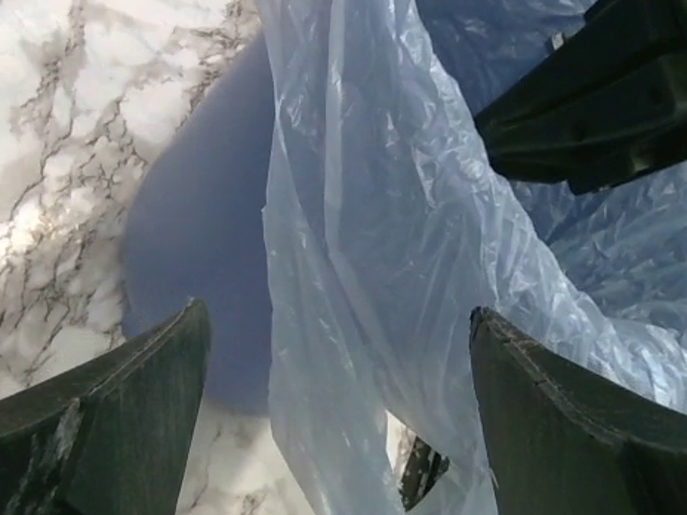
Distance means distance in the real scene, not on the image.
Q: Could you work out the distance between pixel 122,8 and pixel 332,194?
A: 0.376 m.
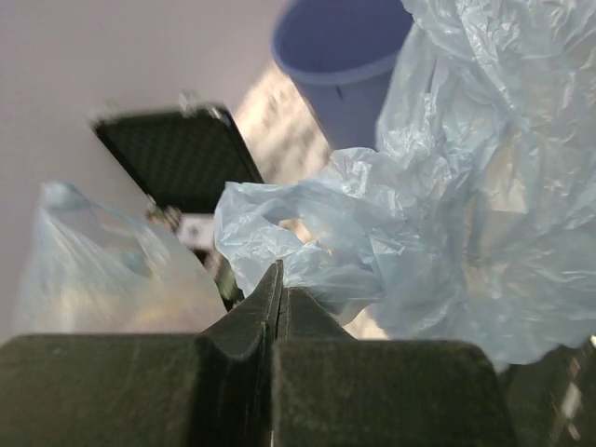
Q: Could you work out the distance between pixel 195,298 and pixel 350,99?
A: 0.328 m.
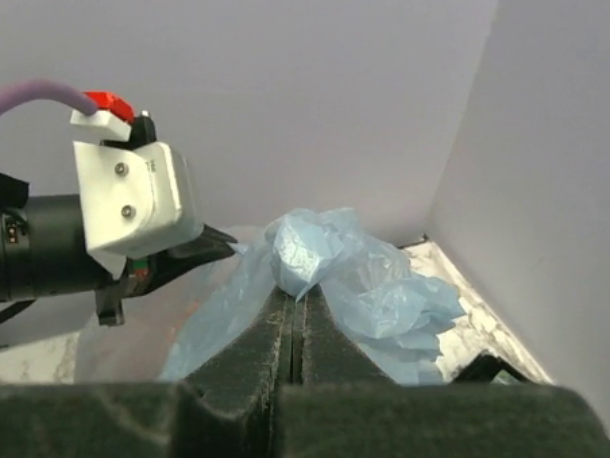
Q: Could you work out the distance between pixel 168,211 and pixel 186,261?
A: 0.128 m.
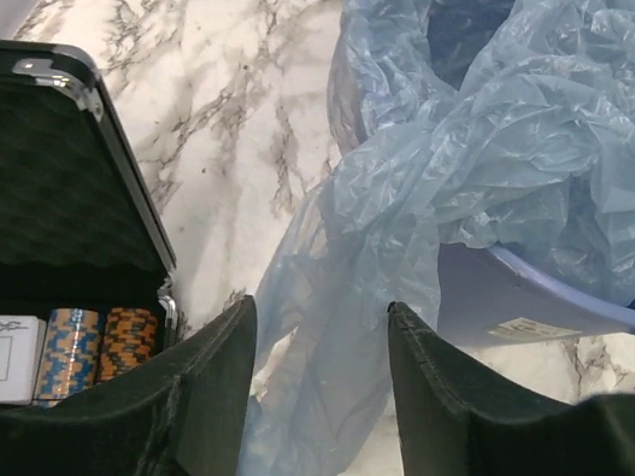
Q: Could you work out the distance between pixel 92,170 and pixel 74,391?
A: 0.179 m.
